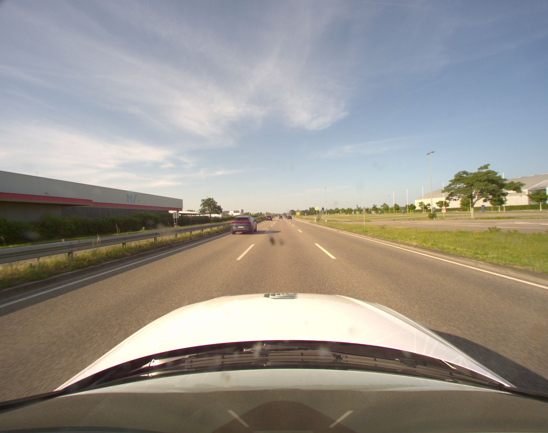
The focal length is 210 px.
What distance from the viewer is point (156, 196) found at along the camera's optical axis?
63.2 m

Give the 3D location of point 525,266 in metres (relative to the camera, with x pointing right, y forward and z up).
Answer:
(6.21, 5.14, -1.27)

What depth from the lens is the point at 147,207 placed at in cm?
5901

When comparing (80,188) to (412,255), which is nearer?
(412,255)

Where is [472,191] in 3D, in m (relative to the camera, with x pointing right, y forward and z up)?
(30.48, 32.11, 3.70)

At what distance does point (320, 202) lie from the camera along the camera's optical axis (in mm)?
37531

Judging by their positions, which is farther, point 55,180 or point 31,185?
point 55,180

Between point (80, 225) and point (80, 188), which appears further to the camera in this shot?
point (80, 188)

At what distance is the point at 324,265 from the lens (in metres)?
6.34

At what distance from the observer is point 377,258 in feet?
23.4

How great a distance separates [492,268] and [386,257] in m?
2.64

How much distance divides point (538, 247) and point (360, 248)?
7728 mm

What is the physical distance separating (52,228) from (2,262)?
30335 millimetres

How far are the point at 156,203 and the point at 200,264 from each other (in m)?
66.8

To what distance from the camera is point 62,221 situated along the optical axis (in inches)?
1091

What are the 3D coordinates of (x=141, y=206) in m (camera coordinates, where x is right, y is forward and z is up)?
(-37.60, 56.57, 2.44)

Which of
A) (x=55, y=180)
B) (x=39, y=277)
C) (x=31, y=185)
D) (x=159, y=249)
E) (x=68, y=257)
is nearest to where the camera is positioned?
(x=39, y=277)

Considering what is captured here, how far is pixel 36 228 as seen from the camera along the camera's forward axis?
23.9m

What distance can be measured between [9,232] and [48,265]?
27300 millimetres

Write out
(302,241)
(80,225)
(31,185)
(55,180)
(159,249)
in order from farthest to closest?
1. (55,180)
2. (31,185)
3. (80,225)
4. (302,241)
5. (159,249)

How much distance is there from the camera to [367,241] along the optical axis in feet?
38.0

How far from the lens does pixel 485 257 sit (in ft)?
20.1

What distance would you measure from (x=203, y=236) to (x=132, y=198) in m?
50.5
